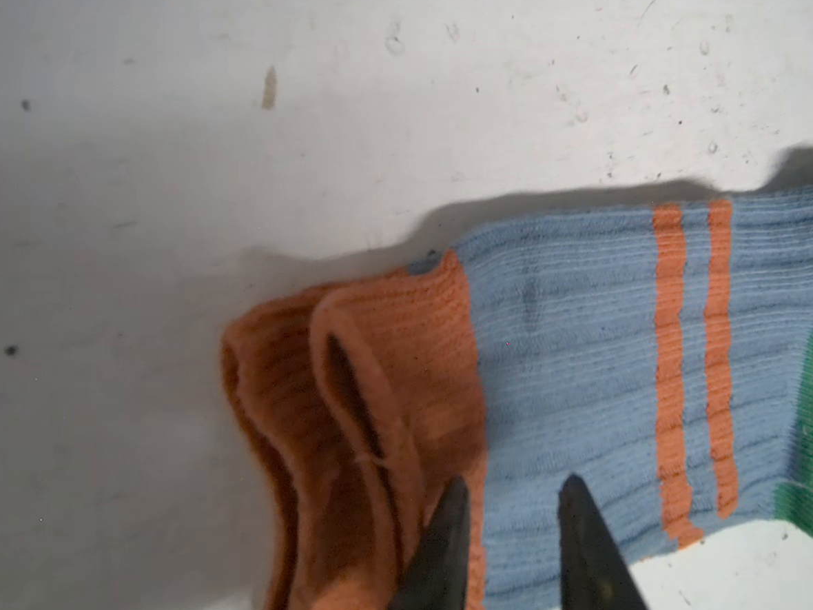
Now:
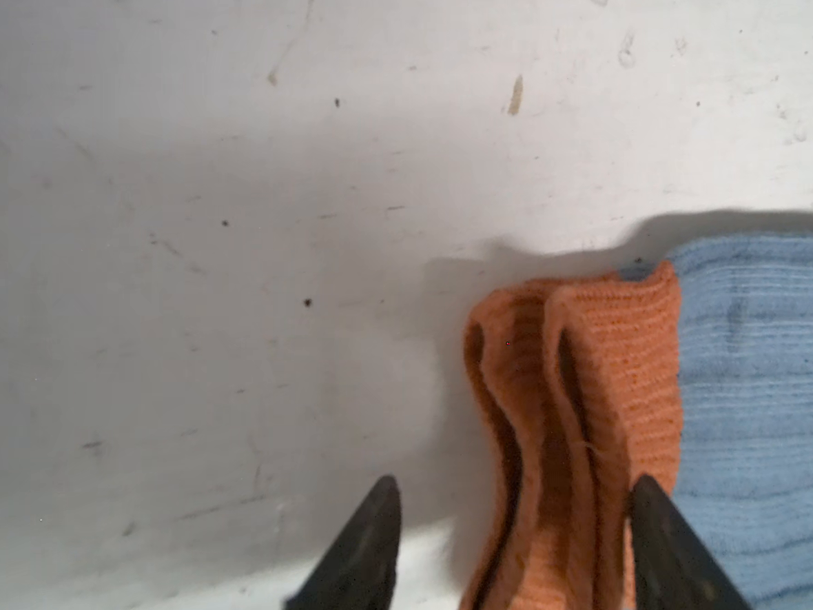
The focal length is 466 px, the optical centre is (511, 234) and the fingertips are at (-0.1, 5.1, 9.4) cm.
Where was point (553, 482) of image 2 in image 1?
[352, 498]
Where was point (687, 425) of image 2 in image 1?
[492, 411]
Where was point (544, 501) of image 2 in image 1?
[339, 522]
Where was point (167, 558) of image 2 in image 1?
out of view
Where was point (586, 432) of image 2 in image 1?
[372, 441]
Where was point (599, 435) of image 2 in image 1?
[383, 442]
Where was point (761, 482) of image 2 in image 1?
[574, 451]
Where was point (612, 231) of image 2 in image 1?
[399, 225]
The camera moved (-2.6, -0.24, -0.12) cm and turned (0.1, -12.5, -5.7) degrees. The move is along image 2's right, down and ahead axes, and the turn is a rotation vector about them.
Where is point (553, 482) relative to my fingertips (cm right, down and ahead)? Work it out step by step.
Same point in image 1: (352, 498)
Lens distortion: small
Corrected for the turn = (352, 498) rotated by (-0.1, 12.5, 5.7) degrees = (435, 474)
Shift in x = 435 - 553 = -118 px
Pixels from centre = 435 - 511 = -76 px
Depth = (focal length * move right - pixels from centre * move ahead) / shift = (466 * (-2.6) - (-76) * (-0.12)) / (-118) = (-1211.6 - 9.12) / (-118) = -1220.72 / (-118) = 10.3 cm
Right of the camera ~ 0.9 cm
Down from the camera ~ 5.1 cm
From the fingertips = (right, down, depth) - fingertips = (0.9, 5.1, 10.3) - (-0.1, 5.1, 9.4) = (1.0, 0.0, 0.9) cm
Between the fingers? maybe
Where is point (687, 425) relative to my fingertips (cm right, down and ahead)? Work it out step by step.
Same point in image 1: (492, 411)
Lens distortion: small
Corrected for the turn = (492, 411) rotated by (-0.1, 12.5, 5.7) degrees = (576, 416)
Shift in x = 576 - 687 = -111 px
Pixels from centre = 576 - 511 = 65 px
Depth = (focal length * move right - pixels from centre * move ahead) / shift = (466 * (-2.6) - 65 * (-0.12)) / (-111) = (-1211.6 - (-7.8)) / (-111) = -1203.8 / (-111) = 10.8 cm
Right of the camera ~ 4.1 cm
Down from the camera ~ 4.2 cm
From the fingertips = (right, down, depth) - fingertips = (4.1, 4.2, 10.8) - (-0.1, 5.1, 9.4) = (4.2, -0.9, 1.4) cm
Between the fingers? no
